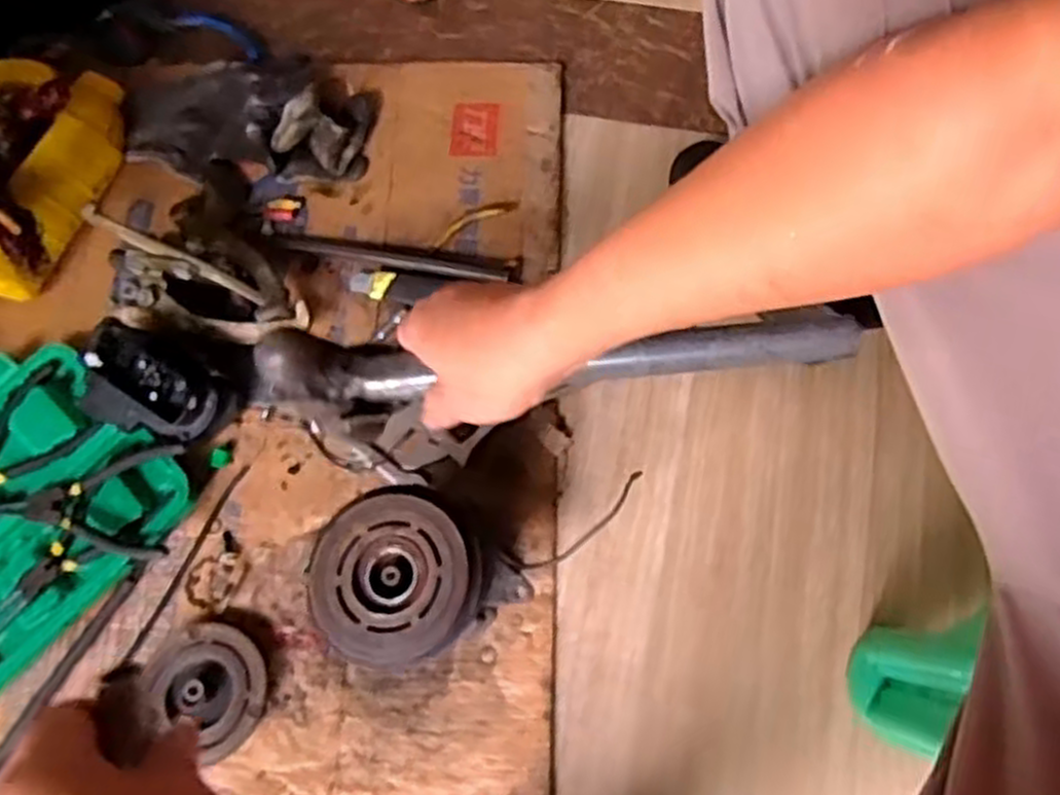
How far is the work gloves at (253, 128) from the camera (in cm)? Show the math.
Opposite edges: (127, 114), (376, 124)
Actual span ~ 24.3 cm
Apparent span = sqrt((376 - 127)**2 + (124 - 114)**2) = 249 px
Focal length ~ 810 px
Depth = focal length * actual span / apparent span = 810 * 24.3 / 249 = 79.0 cm
